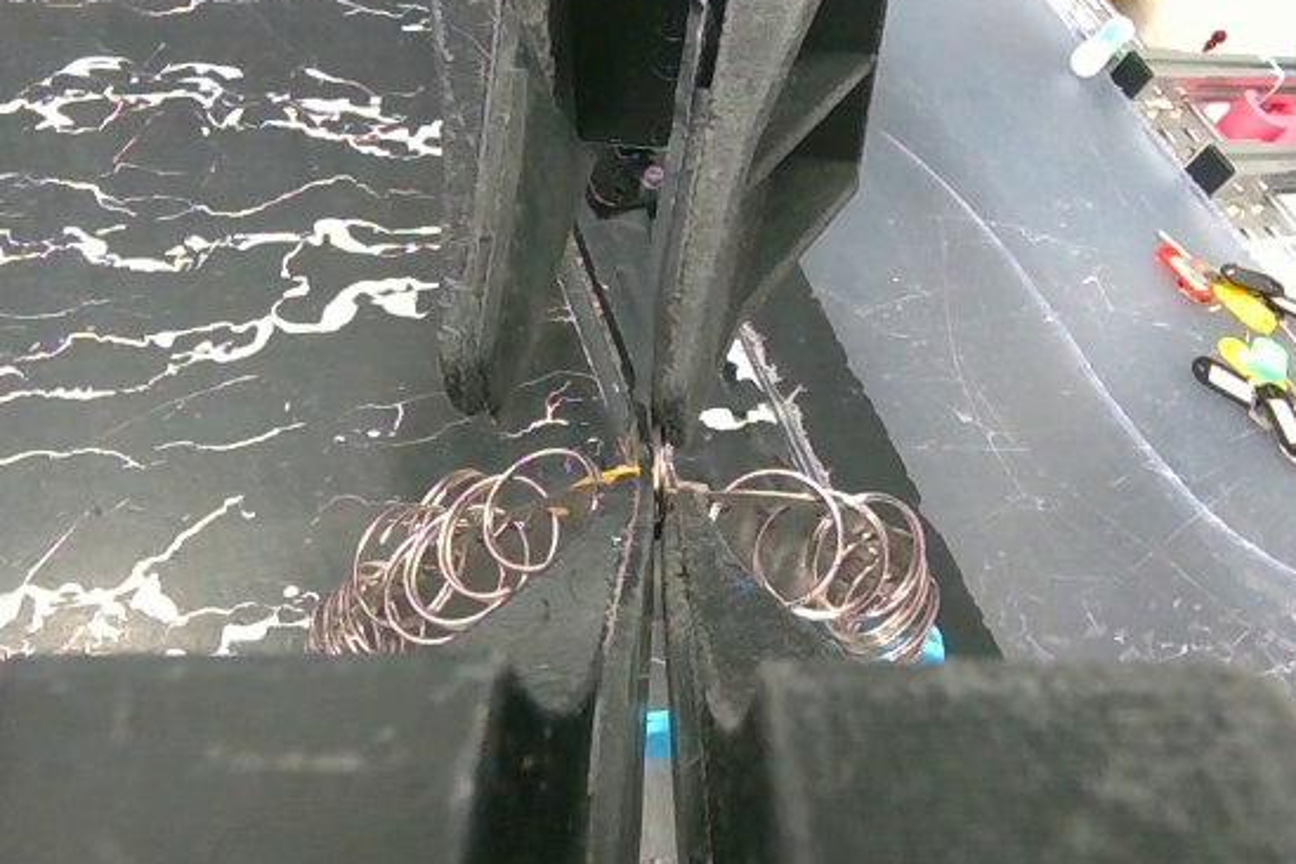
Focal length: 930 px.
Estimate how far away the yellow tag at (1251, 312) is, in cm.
60.7
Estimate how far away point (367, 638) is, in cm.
33.2
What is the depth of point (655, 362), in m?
0.126
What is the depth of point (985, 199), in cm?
60.3
